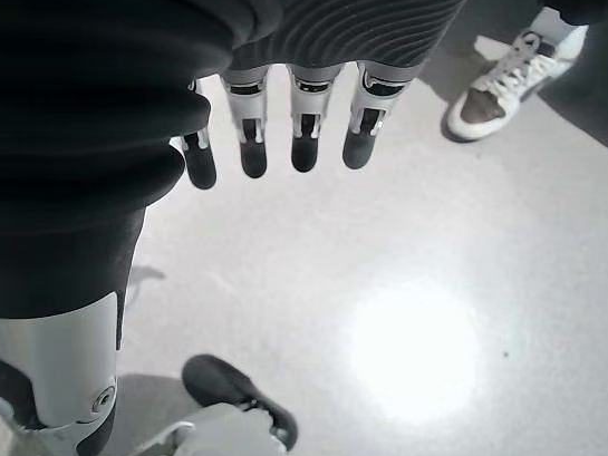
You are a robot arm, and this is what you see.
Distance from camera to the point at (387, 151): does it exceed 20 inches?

Yes.

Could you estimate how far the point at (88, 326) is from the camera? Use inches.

Estimated at 2.3 inches.

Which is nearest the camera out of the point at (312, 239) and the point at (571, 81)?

I'd say the point at (312, 239).

